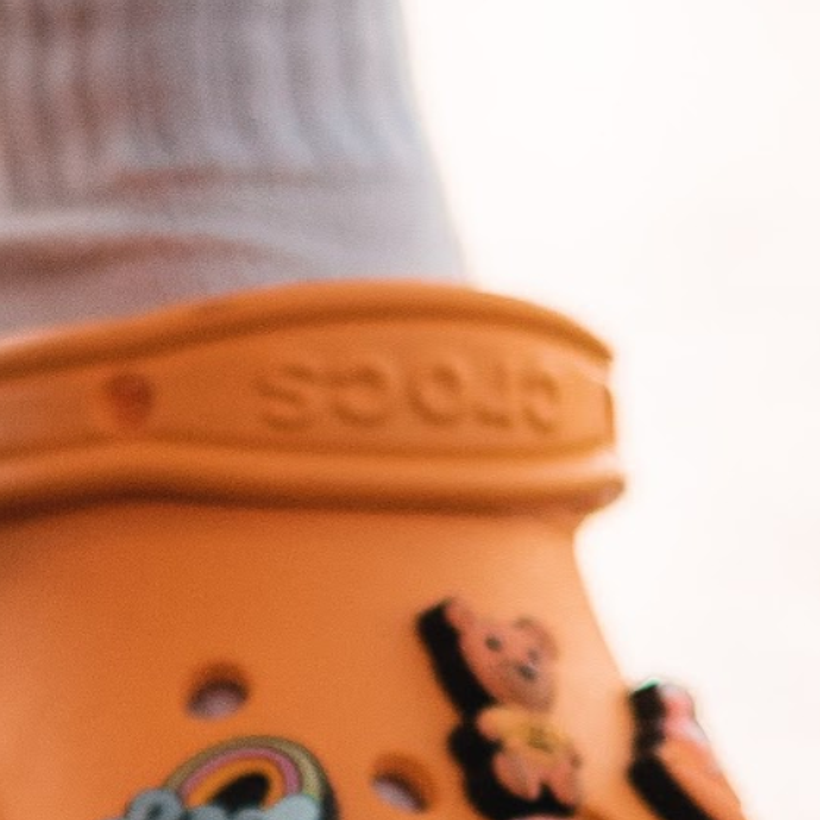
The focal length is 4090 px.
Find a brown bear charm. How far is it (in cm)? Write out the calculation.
Location: (503, 710)
Endpoints: (461, 599), (543, 811)
Size in pixels = sqrt((543 - 461)^2 + (811 - 599)^2) = 227 px
True size ≈ 2.7 cm
Depth = focal length * true size / size in pixels = 4090 * 2.7 / 227 = 48.6 cm
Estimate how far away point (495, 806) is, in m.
0.468
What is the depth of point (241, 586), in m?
0.483
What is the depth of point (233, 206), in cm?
52.9
